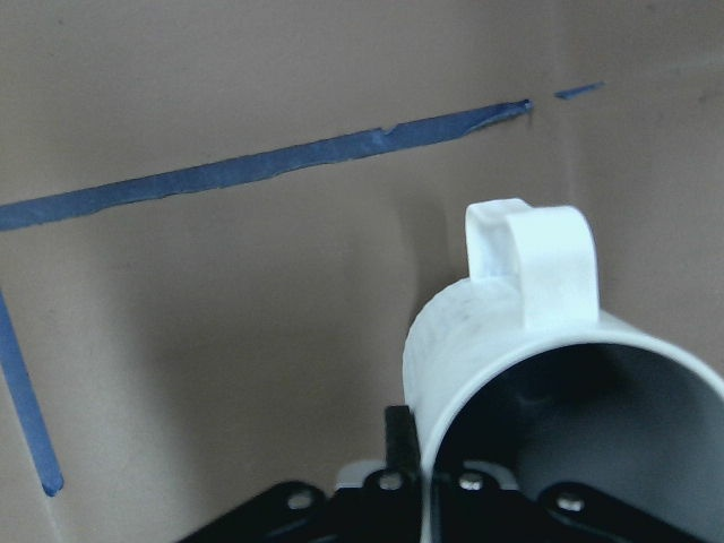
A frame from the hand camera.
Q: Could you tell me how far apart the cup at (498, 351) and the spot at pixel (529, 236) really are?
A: 32 mm
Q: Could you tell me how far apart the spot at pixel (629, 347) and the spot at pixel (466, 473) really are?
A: 107 mm
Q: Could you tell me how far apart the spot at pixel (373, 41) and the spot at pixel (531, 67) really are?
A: 63 mm
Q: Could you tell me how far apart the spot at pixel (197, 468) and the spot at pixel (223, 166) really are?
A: 133 mm
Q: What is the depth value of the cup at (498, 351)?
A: 143 mm
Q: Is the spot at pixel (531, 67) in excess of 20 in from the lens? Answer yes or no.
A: no
